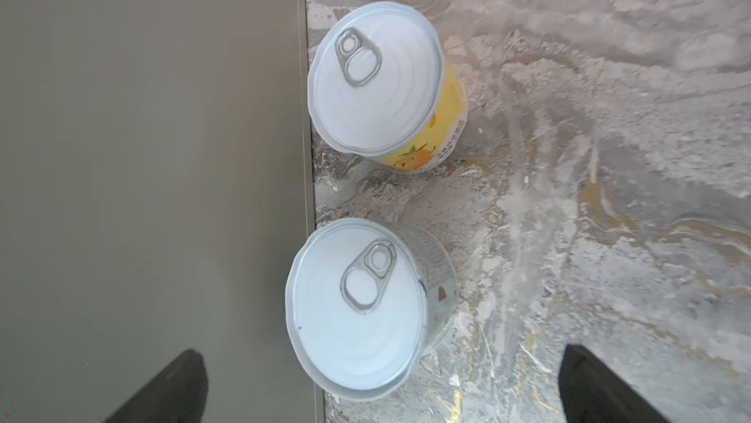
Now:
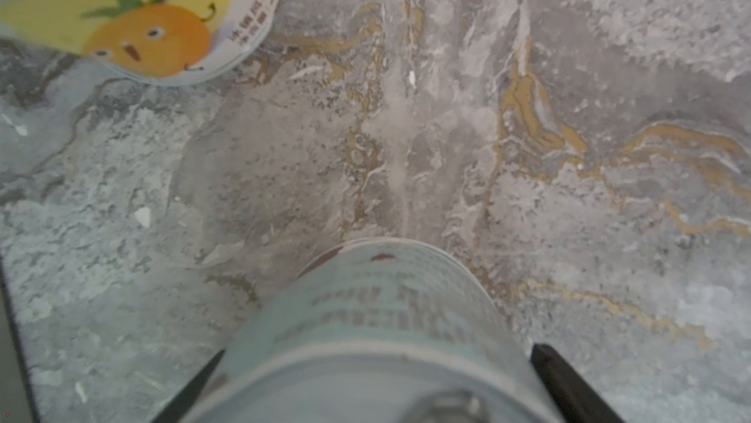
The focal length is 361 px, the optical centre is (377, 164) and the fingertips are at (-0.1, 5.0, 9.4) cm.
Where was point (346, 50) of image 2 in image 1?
[491, 163]
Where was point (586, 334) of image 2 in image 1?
[637, 348]
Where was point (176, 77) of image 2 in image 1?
[409, 171]
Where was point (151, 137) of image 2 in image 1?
[390, 197]
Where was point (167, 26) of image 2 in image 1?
[418, 155]
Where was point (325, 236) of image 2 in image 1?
[472, 258]
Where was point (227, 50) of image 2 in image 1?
[433, 161]
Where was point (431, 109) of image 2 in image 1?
[537, 197]
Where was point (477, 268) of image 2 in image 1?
[561, 291]
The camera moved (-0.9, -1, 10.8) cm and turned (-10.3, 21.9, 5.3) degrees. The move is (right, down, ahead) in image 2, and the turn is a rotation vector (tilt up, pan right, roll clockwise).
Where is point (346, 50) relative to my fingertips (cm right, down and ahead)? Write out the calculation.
Match in image 1: (491, 163)
Lens distortion: small, but non-square pixels can throw off triangulation
Depth ≈ 10.8 cm
Right of the camera ≈ -0.9 cm
Down from the camera ≈ -3.2 cm
From the fingertips = (right, down, depth) - fingertips = (-0.9, -3.2, 10.8) - (-0.1, 5.0, 9.4) = (-0.8, -8.2, 1.4) cm
Between the fingers? no
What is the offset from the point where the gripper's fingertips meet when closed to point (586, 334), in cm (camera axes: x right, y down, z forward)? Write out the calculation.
Match in image 1: (637, 348)
Lens distortion: small
Corrected for the turn = (637, 348) rotated by (10.3, -21.9, -5.3) degrees = (467, 236)
Parallax in x = 467 - 586 = -119 px
Pixels from centre = 467 - 377 = 90 px
Depth = (focal length × move right - pixels from centre × move ahead) / parallax = (361 × (-0.9) - 90 × 10.8) / (-119) = (-324.9 - 972) / (-119) = -1296.9 / (-119) = 10.9 cm
Right of the camera ≈ 6.4 cm
Down from the camera ≈ 4.8 cm
From the fingertips = (right, down, depth) - fingertips = (6.4, 4.8, 10.9) - (-0.1, 5.0, 9.4) = (6.5, -0.2, 1.5) cm
Between the fingers? no
